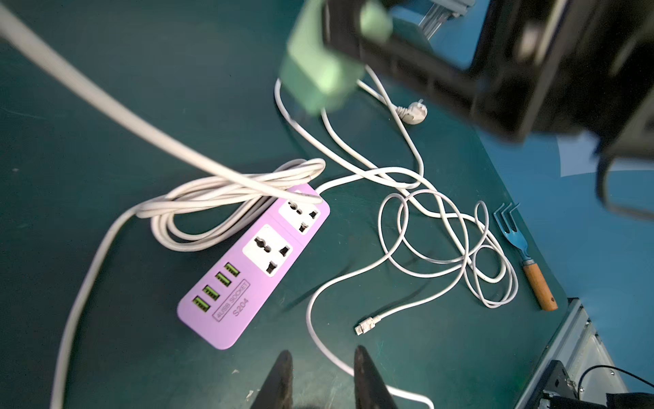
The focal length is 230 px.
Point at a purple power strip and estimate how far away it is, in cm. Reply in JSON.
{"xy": [221, 304], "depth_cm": 16.8}
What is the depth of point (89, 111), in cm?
19.4
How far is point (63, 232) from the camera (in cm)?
16.5
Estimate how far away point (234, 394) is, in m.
0.181
